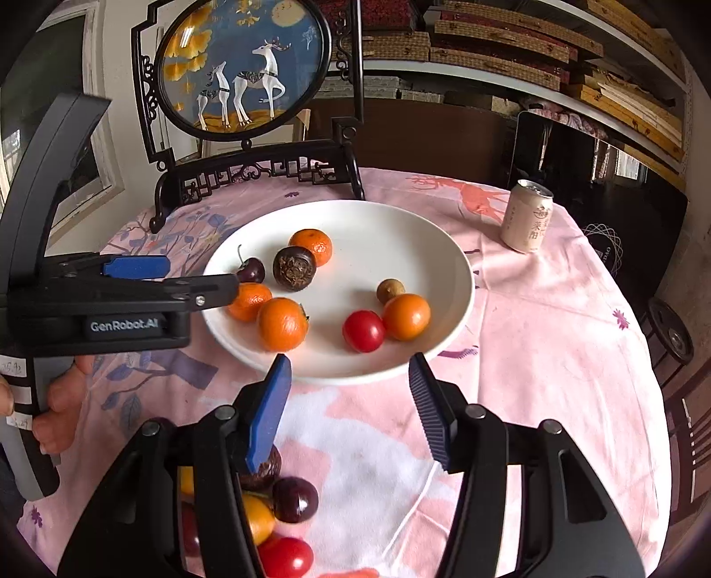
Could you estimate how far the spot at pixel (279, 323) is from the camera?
Approximately 18.6 centimetres.
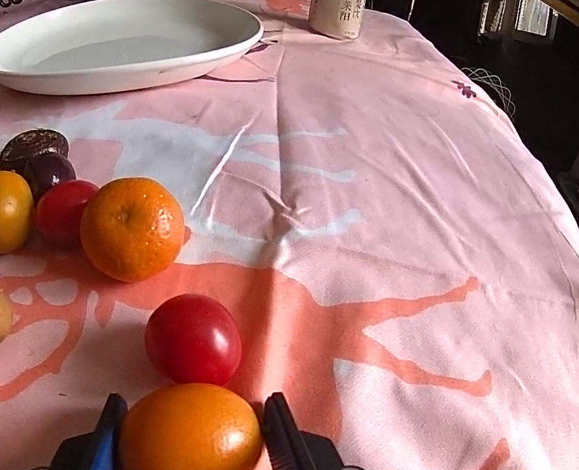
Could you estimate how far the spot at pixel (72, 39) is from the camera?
Approximately 33.4 centimetres.
